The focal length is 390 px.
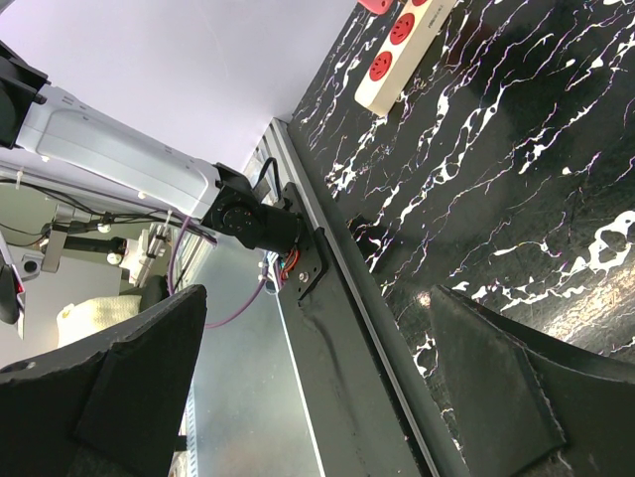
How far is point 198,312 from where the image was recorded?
14.1 centimetres

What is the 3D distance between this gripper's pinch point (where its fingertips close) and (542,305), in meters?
0.203

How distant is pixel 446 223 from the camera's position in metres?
0.360

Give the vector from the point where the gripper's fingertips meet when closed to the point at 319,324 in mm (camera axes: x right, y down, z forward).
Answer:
(0, 81, 327)

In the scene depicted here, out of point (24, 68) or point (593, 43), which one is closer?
point (593, 43)

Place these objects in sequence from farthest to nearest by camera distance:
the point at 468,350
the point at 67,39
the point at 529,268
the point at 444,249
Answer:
the point at 67,39
the point at 444,249
the point at 529,268
the point at 468,350

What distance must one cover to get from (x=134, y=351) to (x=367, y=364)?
1.091 ft

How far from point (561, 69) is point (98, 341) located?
1.184 ft

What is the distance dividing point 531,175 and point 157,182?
375 millimetres

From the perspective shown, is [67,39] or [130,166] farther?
[67,39]

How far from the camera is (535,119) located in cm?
31.1

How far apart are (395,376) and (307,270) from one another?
0.193 m

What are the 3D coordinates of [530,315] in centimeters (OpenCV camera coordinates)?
(15.0, 5.2, 27.8)

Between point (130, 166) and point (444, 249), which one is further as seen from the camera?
point (130, 166)

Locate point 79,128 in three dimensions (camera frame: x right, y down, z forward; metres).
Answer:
(-0.238, -0.112, 0.379)

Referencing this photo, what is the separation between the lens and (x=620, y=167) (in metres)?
0.254

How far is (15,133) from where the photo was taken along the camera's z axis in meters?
0.352

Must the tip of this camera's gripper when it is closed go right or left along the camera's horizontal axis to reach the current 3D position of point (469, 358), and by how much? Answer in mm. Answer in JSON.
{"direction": "right", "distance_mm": 44}

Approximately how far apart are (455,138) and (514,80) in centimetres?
6.8

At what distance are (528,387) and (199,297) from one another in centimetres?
10.8

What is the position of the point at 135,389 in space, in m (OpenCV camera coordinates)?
(-0.045, 0.035, 0.093)

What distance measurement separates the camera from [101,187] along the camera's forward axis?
0.801m

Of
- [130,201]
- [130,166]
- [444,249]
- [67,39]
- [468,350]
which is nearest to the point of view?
[468,350]

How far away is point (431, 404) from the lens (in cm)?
32.8

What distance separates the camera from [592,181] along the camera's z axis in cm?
26.5

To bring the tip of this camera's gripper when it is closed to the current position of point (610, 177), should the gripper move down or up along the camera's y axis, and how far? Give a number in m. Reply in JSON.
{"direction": "up", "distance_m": 0.063}

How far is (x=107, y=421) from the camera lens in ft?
0.266
